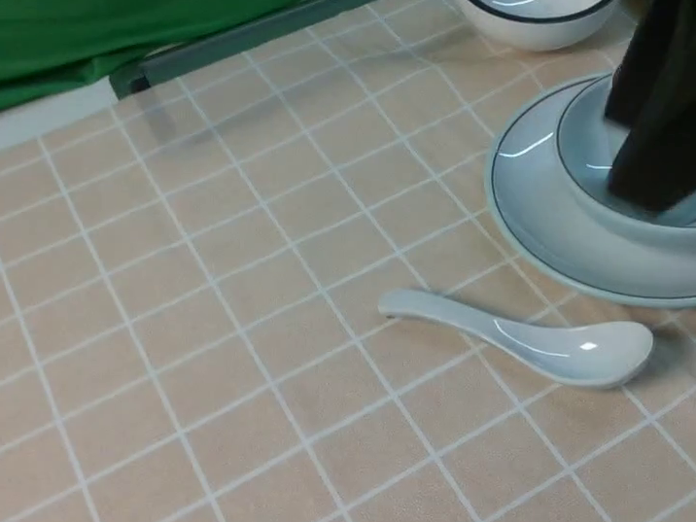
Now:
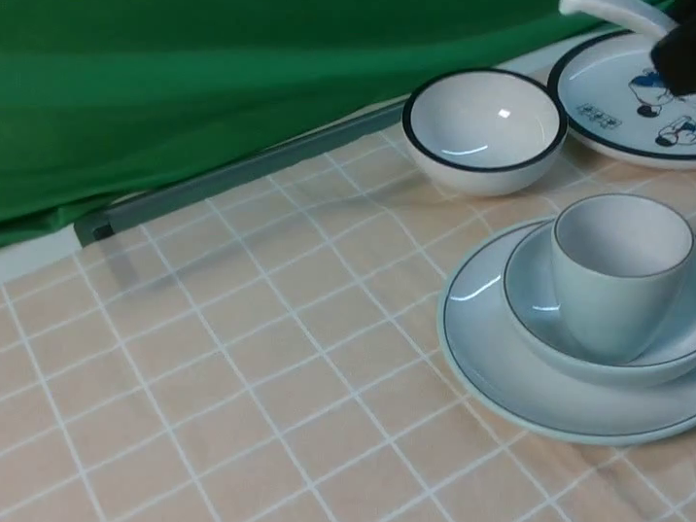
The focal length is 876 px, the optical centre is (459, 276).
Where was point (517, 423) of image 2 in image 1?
[567, 284]
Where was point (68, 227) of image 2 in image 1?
[103, 80]
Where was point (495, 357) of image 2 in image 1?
[545, 216]
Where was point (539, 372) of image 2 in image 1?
[591, 233]
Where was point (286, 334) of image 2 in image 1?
[328, 191]
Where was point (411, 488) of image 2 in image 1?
[457, 345]
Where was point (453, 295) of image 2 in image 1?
[502, 153]
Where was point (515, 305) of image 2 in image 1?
[568, 163]
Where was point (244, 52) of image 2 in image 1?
out of view
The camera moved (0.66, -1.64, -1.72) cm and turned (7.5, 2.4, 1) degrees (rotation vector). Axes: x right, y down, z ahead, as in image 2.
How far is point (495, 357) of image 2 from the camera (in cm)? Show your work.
In image 1: (545, 216)
Lens distortion: small
With the camera's turn undone = (545, 216) rotated by (-7.5, -2.4, -1) degrees = (508, 330)
Disparity in y = 330 - 357 = -27 px
Pixels from centre = 330 - 276 = 54 px
Depth = (focal length * move down - pixels from centre * move ahead) / disparity = (876 * (-1.64) - 54 * (-1.72)) / (-27) = (-1436.64 - (-92.88)) / (-27) = -1343.76 / (-27) = 49.8 cm
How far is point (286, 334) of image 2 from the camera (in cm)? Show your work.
In image 1: (328, 191)
Lens distortion: small
With the camera's turn undone = (328, 191) rotated by (-7.5, -2.4, -1) degrees = (290, 308)
Disparity in y = 308 - 334 = -26 px
Pixels from centre = 308 - 276 = 32 px
Depth = (focal length * move down - pixels from centre * move ahead) / disparity = (876 * (-1.64) - 32 * (-1.72)) / (-26) = (-1436.64 - (-55.04)) / (-26) = -1381.6 / (-26) = 53.1 cm
